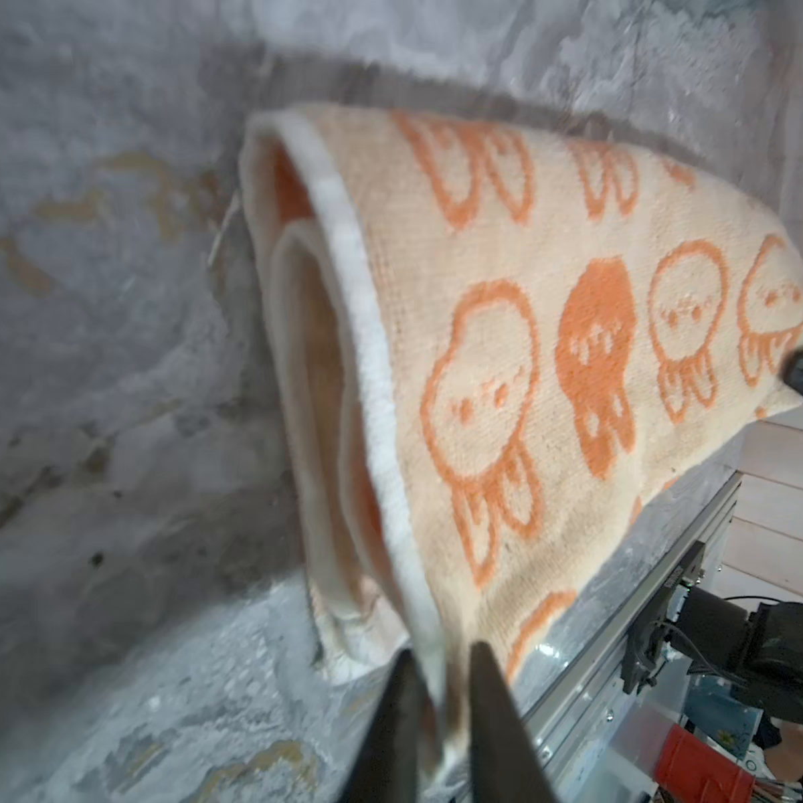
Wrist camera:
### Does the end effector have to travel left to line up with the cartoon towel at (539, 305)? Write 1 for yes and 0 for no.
0

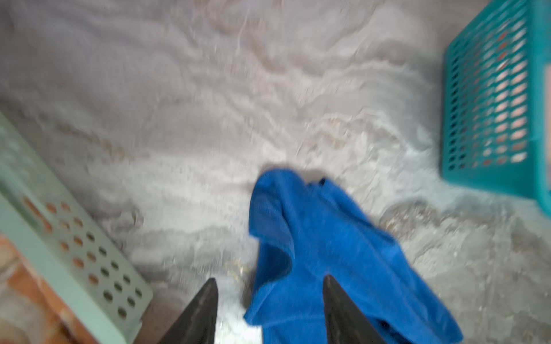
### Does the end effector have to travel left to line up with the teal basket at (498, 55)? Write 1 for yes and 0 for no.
0

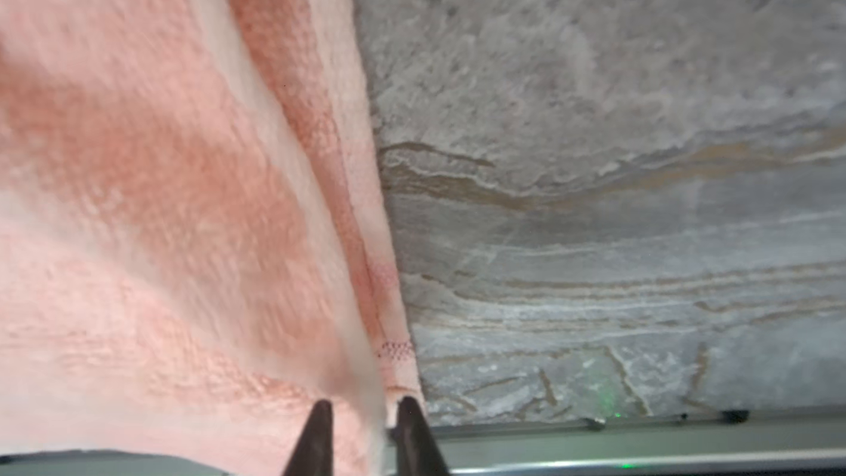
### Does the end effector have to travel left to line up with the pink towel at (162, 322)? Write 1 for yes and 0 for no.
1

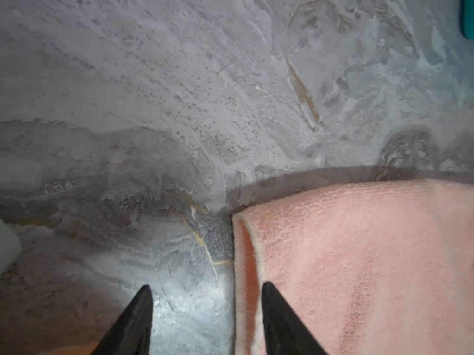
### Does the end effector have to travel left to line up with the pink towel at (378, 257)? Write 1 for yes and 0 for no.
0

